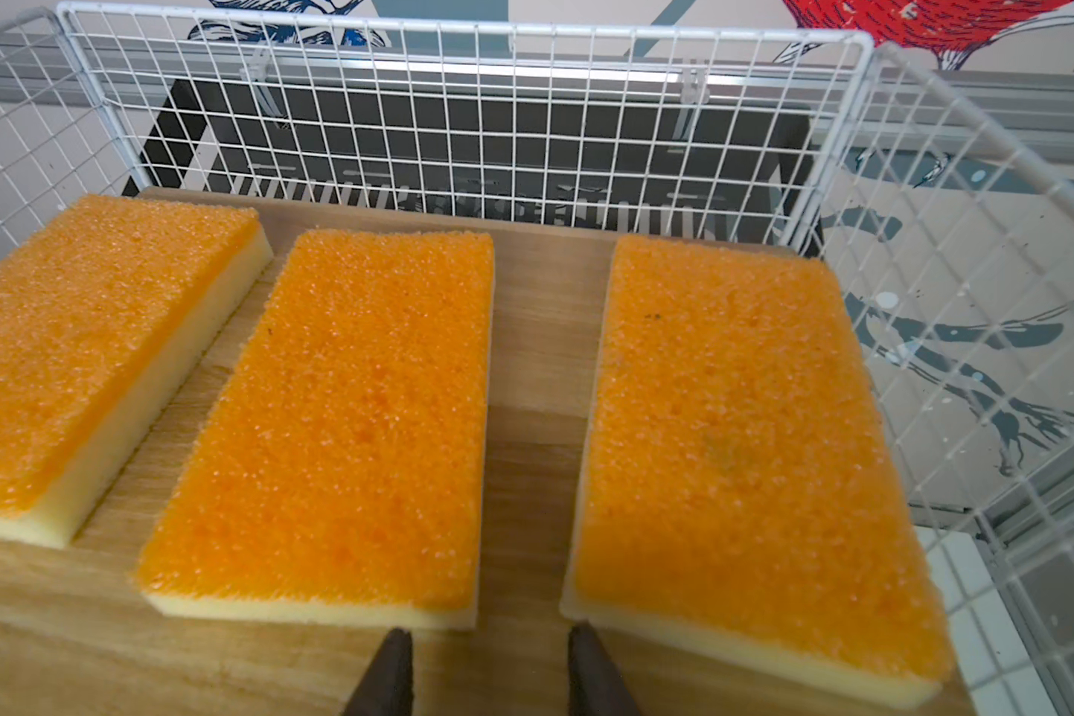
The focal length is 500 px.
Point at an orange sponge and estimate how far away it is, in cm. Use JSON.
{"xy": [748, 554], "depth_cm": 10.2}
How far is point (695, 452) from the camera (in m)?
0.116
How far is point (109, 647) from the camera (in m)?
0.109
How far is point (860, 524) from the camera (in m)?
0.104
